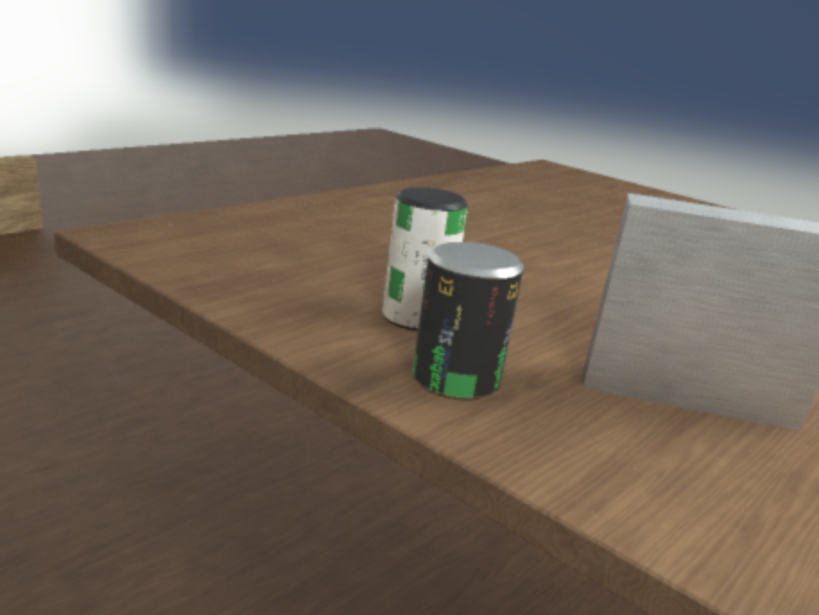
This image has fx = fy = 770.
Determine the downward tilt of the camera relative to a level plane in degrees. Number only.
22

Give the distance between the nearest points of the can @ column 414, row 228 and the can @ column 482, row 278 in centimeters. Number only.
6

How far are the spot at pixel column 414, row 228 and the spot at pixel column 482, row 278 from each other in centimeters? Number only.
14

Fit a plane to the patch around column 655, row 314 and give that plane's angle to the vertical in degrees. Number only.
0

